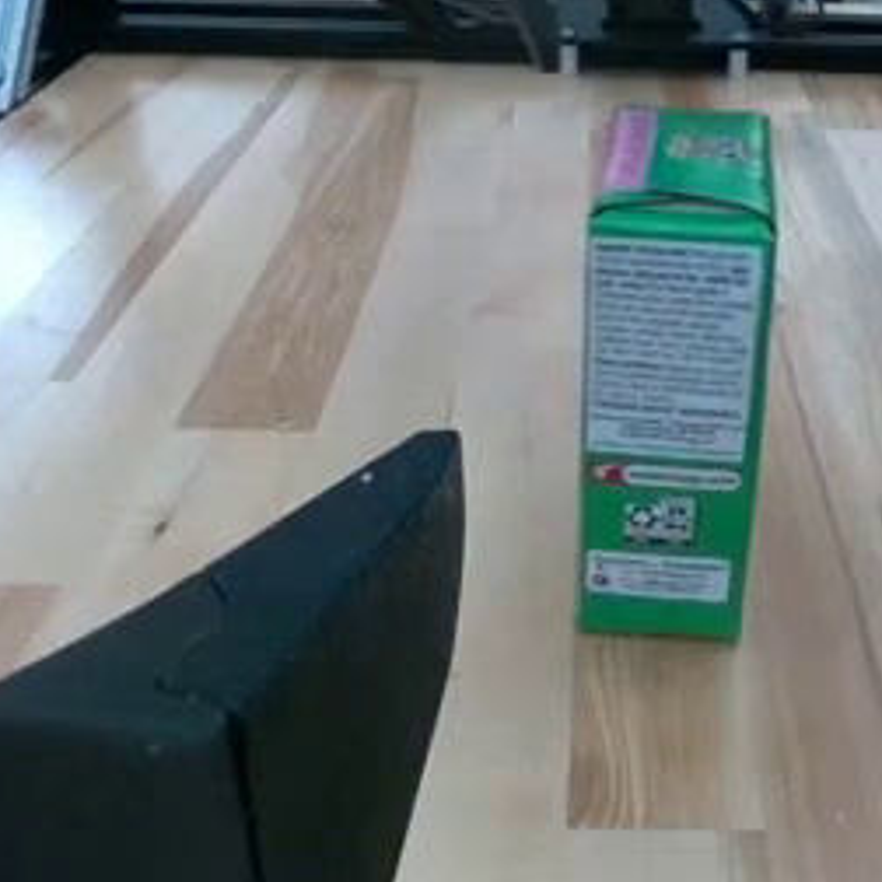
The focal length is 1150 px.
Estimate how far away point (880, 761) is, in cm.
27.5
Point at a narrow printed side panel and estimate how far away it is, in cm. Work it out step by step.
Location: (673, 369)
Opposite edges: (587, 419), (762, 425)
Apparent size = √((762 − 587)² + (425 − 419)²) = 175 px
Real size ≈ 4.1 cm
Distance = focal length × real size / apparent size = 1150 × 4.1 / 175 = 26.9 cm
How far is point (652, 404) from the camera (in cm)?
27.0
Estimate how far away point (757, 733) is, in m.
0.282
